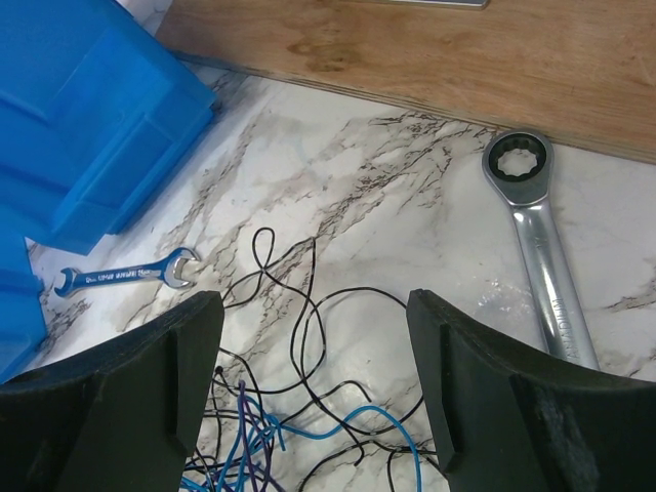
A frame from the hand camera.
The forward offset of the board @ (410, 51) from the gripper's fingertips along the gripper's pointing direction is 15.6 cm.
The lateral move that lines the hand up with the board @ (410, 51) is 5.4 cm to the right.
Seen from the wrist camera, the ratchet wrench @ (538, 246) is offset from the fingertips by 10.3 cm to the right.
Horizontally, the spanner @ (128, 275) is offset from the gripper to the left.
